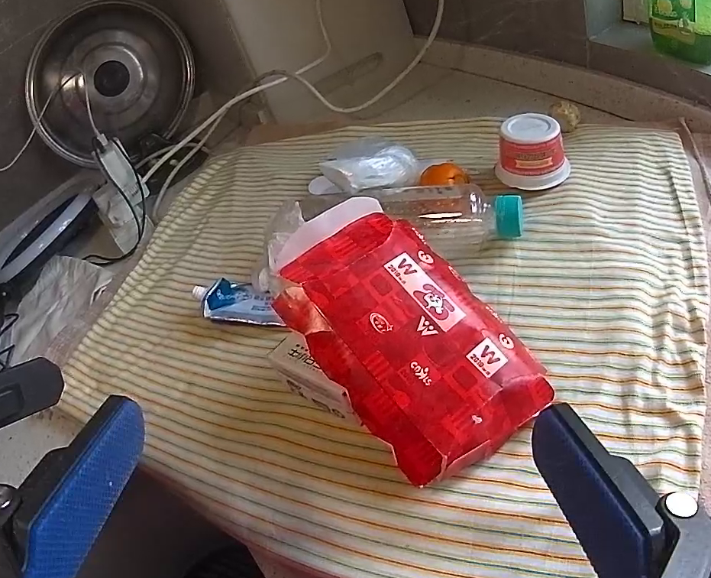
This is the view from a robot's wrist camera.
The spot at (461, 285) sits 27.8 cm from the camera.
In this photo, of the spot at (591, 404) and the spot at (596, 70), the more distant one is the spot at (596, 70).
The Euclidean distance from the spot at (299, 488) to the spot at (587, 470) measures 21.7 cm.
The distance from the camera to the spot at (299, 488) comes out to 26.8 cm.
